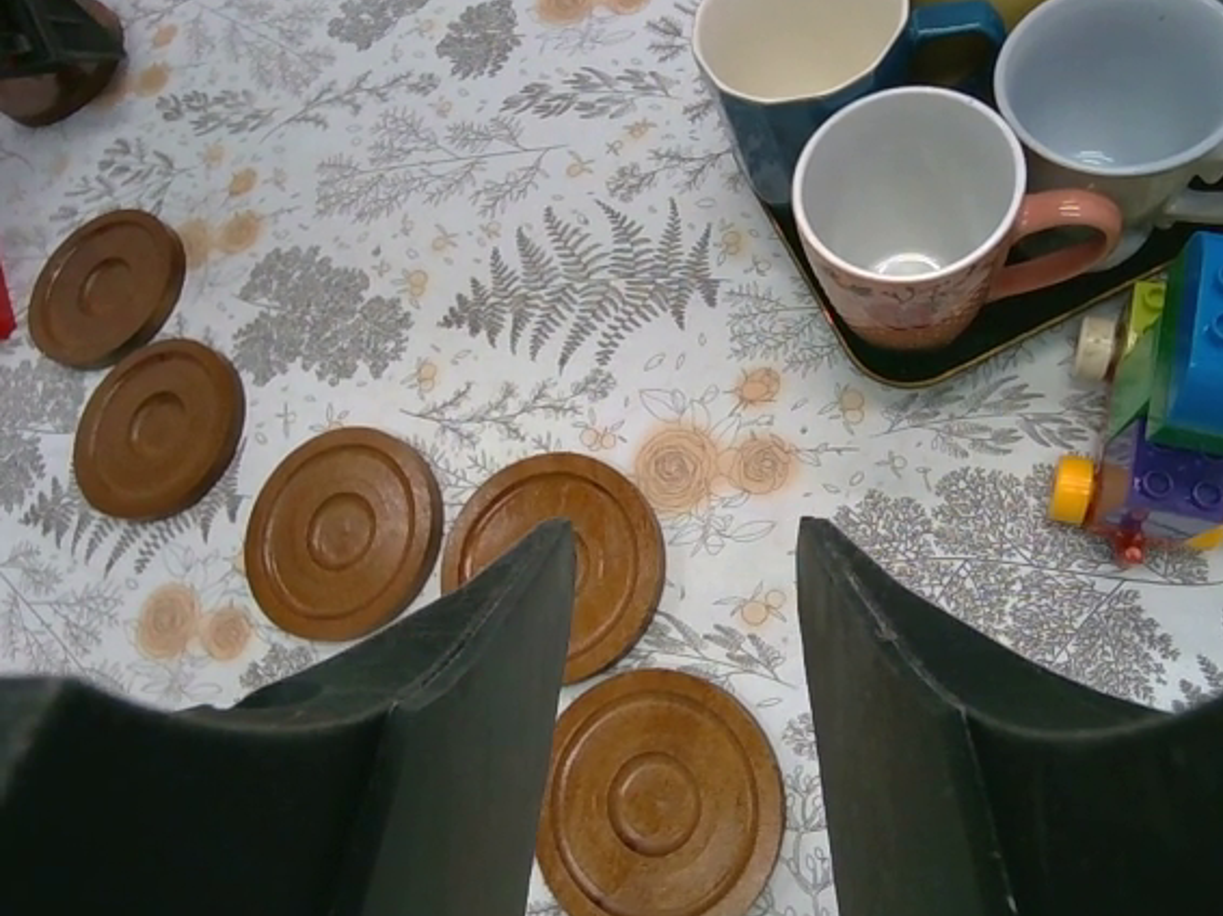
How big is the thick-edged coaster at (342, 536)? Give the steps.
Real span ≈ 10.8 cm
Edges: (288, 632), (398, 440)
Span in the image = sqrt((398 - 288)^2 + (632 - 440)^2) = 221 px
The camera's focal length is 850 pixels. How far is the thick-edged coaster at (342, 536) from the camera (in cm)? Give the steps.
Depth = focal length * real span / span in the image = 850 * 10.8 / 221 = 41.5 cm
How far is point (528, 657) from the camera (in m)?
0.107
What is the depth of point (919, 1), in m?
0.326
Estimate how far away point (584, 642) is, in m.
0.380
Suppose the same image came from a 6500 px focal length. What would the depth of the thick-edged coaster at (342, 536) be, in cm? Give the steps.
Depth = focal length * real span / span in the image = 6500 * 10.8 / 221 = 317.6 cm
